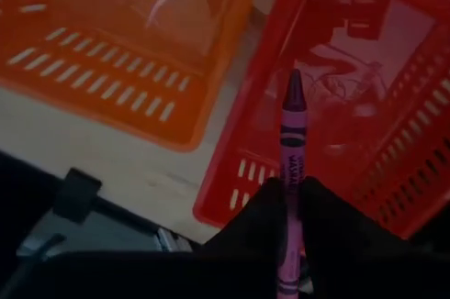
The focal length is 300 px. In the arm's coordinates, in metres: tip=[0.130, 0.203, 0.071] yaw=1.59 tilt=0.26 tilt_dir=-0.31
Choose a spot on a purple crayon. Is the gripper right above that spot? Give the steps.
Purple crayon: pixel (292, 137)
Going straight down, the gripper lands at: (293, 87)
Gap right in the image ~ -0.002 m
Gap up in the image ~ 0.022 m, ignoring height (the point only appears below the landing spot because of the viewpoint)
Image right, in the arm's axes = (cos(yaw), sin(yaw)) = (cos(1.59), sin(1.59)) = (-0.019, 1.000)
Image up, in the arm's axes = (-sin(yaw), cos(yaw)) = (-1.000, -0.019)
Move = gap right * image right + gap up * image up = -0.002 * (-0.019, 1.000) + 0.022 * (-1.000, -0.019) = (-0.022, -0.002) m
Goal = tip + move = (0.130, 0.203) + (-0.022, -0.002) = (0.108, 0.201) m
Distance to move = sqrt((-0.022)**2 + (-0.002)**2) = 0.022 m
Lined up (within 0.02 m)? 0.022 >= 0.02, so no
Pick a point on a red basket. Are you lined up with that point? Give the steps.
Red basket: pixel (421, 50)
Going straight down, the gripper lands at: (293, 87)
Gap right in the image ~ 0.067 m
Gap up in the image ~ 0.024 m
Image right, in the arm's axes = (cos(yaw), sin(yaw)) = (cos(1.59), sin(1.59)) = (-0.019, 1.000)
Image up, in the arm's axes = (-sin(yaw), cos(yaw)) = (-1.000, -0.019)
Move = gap right * image right + gap up * image up = 0.067 * (-0.019, 1.000) + 0.024 * (-1.000, -0.019) = (-0.025, 0.067) m
Goal = tip + move = (0.130, 0.203) + (-0.025, 0.067) = (0.105, 0.270) m
Distance to move = sqrt((-0.025)**2 + 0.067**2) = 0.072 m
Lined up (within 0.02 m)? 0.072 >= 0.02, so no
